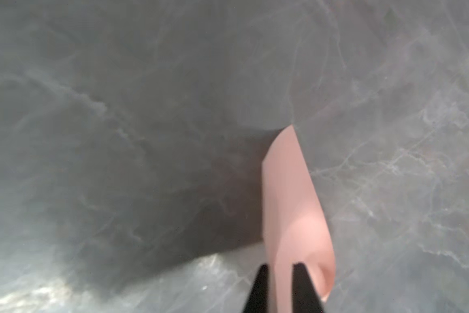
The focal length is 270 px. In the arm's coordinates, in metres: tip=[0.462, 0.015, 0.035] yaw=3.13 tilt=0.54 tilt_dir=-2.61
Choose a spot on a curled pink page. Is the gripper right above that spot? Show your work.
Curled pink page: pixel (285, 196)
Spot straight below the gripper: (257, 250)
Error right in the picture ≈ 0.009 m
Error up in the picture ≈ 0.023 m
Picture right, in the arm's axes = (cos(yaw), sin(yaw)) = (cos(3.13), sin(3.13)) = (-1.000, 0.012)
Picture up, in the arm's axes = (-sin(yaw), cos(yaw)) = (-0.012, -1.000)
Move = error right * picture right + error up * picture up = 0.009 * (-1.000, 0.012) + 0.023 * (-0.012, -1.000) = (-0.009, -0.023) m
Goal = tip + move = (0.462, 0.015) + (-0.009, -0.023) = (0.453, -0.008) m
Length of the move = sqrt((-0.009)^2 + (-0.023)^2) = 0.025 m
Lined up (within 0.02 m)? 0.025 >= 0.02, so no
